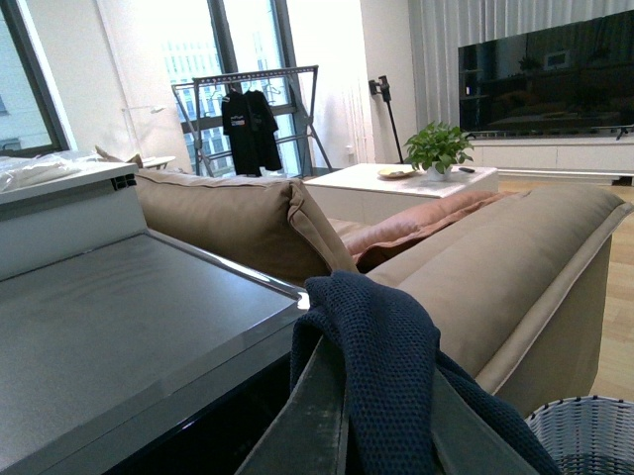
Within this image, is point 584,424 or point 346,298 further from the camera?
point 584,424

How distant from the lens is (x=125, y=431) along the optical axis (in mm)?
245

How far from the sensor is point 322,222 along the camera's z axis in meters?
0.789

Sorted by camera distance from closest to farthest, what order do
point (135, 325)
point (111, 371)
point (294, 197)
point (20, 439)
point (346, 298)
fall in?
point (346, 298) → point (20, 439) → point (111, 371) → point (135, 325) → point (294, 197)

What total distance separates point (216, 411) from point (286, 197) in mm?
494

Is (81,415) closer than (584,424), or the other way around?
(81,415)

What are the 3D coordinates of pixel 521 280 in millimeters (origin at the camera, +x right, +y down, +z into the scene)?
(356, 64, 683)

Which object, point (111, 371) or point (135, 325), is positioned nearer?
point (111, 371)

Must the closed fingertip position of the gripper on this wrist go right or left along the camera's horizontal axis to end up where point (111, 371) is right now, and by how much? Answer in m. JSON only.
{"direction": "left", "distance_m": 0.175}

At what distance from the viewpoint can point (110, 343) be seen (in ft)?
1.173

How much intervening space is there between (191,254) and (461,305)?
404mm

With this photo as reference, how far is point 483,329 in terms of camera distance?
58.1 centimetres

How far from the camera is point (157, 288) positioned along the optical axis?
1.526ft

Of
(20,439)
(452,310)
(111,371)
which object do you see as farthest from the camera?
(452,310)

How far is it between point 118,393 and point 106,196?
489 millimetres

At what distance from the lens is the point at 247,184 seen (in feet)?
2.680

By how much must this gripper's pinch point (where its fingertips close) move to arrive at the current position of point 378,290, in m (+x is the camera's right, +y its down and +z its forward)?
(0.003, -0.008, -0.015)

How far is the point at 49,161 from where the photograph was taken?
27.26 inches

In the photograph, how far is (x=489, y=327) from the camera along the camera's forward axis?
0.590 metres

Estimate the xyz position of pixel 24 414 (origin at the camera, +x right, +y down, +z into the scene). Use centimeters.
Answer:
(-20.9, 12.2, 28.1)

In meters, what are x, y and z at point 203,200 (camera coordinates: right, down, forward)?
(-0.253, -0.097, 0.886)

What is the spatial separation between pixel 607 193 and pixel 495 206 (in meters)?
0.358

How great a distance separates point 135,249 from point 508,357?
60.2cm

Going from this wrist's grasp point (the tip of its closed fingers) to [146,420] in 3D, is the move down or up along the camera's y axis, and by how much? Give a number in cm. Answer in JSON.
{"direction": "down", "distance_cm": 9.6}

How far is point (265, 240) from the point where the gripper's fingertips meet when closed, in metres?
0.666

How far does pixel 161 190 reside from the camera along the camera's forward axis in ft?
3.416

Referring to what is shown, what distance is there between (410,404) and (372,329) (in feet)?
0.050
